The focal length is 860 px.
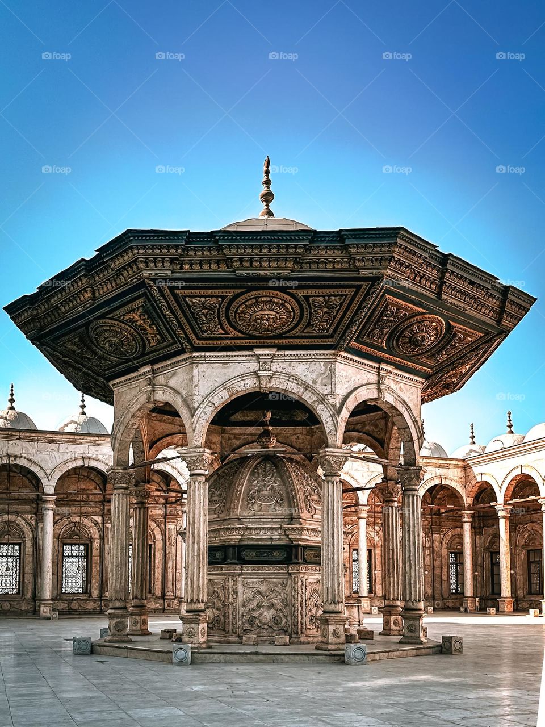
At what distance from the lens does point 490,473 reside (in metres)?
34.4

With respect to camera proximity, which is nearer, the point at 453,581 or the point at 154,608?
the point at 154,608

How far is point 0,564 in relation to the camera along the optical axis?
101 feet

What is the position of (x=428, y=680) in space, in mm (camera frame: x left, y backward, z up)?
(-1727, -9531, -3514)

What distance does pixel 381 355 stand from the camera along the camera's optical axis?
13.2 meters

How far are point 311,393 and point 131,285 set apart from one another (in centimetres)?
297

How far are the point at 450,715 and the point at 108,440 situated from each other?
24.5m

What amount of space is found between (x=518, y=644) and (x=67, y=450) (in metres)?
18.7

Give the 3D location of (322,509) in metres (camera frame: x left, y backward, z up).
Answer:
(-0.71, -12.20, -2.06)

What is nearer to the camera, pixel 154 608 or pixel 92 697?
pixel 92 697

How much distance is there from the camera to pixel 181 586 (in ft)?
107

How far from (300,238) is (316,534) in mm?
4894

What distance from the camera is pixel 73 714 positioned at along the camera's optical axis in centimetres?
727

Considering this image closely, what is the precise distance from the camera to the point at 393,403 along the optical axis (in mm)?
13398

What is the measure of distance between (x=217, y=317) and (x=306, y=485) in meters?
3.44

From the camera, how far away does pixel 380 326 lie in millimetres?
12688

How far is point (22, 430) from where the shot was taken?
2945 centimetres

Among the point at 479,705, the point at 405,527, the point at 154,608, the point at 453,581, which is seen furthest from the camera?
the point at 453,581

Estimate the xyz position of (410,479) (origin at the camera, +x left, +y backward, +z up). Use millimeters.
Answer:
(-2197, -13672, -1846)

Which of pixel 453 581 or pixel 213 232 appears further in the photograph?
pixel 453 581

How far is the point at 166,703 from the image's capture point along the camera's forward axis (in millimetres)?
7855

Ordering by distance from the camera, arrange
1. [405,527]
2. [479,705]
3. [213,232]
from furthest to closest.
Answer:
[405,527] > [213,232] > [479,705]

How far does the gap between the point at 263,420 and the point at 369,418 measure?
196cm
